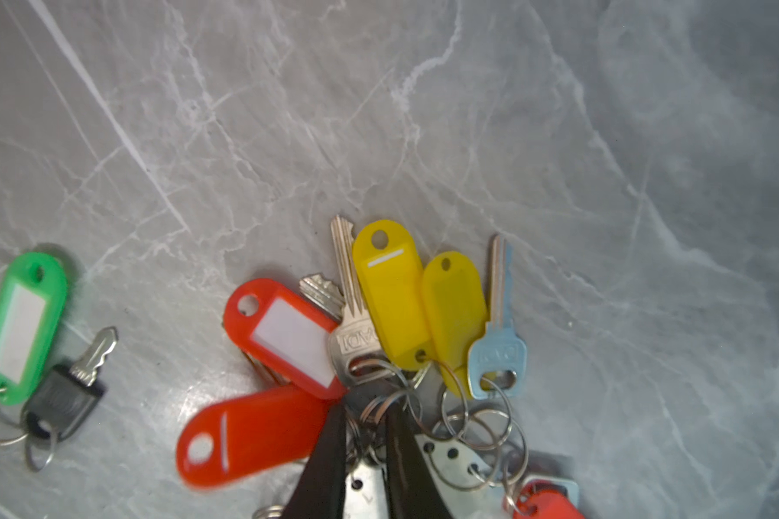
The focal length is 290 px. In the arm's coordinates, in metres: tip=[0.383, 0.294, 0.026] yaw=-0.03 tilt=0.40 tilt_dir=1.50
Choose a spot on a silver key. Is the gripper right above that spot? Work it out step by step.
Silver key: pixel (356, 345)
Spot straight below the gripper: (362, 399)
Offset right in the picture: about -0.002 m
Offset up in the picture: about 0.019 m
Picture right, in the arm's axes = (cos(yaw), sin(yaw)) = (cos(-0.03), sin(-0.03)) = (1.000, -0.030)
Picture up, in the arm's axes = (-sin(yaw), cos(yaw)) = (0.030, 1.000)
Move = offset right * picture right + offset up * picture up = -0.002 * (1.000, -0.030) + 0.019 * (0.030, 1.000) = (-0.001, 0.019) m
Goal = tip + move = (0.383, 0.294) + (-0.001, 0.019) = (0.382, 0.313) m
Distance to move = sqrt((-0.001)^2 + 0.019^2) = 0.019 m
Lined up (within 0.02 m)? 0.019 < 0.02, so yes
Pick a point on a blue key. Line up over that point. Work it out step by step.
Blue key: pixel (497, 357)
Spot straight below the gripper: (362, 399)
Offset right in the picture: about 0.049 m
Offset up in the picture: about 0.013 m
Picture right, in the arm's axes = (cos(yaw), sin(yaw)) = (cos(-0.03), sin(-0.03)) = (1.000, -0.030)
Picture up, in the arm's axes = (-sin(yaw), cos(yaw)) = (0.030, 1.000)
Move = offset right * picture right + offset up * picture up = 0.049 * (1.000, -0.030) + 0.013 * (0.030, 1.000) = (0.049, 0.012) m
Goal = tip + move = (0.383, 0.294) + (0.049, 0.012) = (0.432, 0.306) m
Distance to move = sqrt(0.049^2 + 0.012^2) = 0.050 m
Lined up already (within 0.02 m)? 0.050 >= 0.02, so no
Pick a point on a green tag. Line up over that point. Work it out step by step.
Green tag: pixel (20, 329)
Spot straight below the gripper: (362, 399)
Offset right in the picture: about -0.112 m
Offset up in the picture: about 0.026 m
Picture right, in the arm's axes = (cos(yaw), sin(yaw)) = (cos(-0.03), sin(-0.03)) = (1.000, -0.030)
Picture up, in the arm's axes = (-sin(yaw), cos(yaw)) = (0.030, 1.000)
Move = offset right * picture right + offset up * picture up = -0.112 * (1.000, -0.030) + 0.026 * (0.030, 1.000) = (-0.111, 0.029) m
Goal = tip + move = (0.383, 0.294) + (-0.111, 0.029) = (0.272, 0.323) m
Distance to move = sqrt((-0.111)^2 + 0.029^2) = 0.115 m
Lined up already (within 0.02 m)? 0.115 >= 0.02, so no
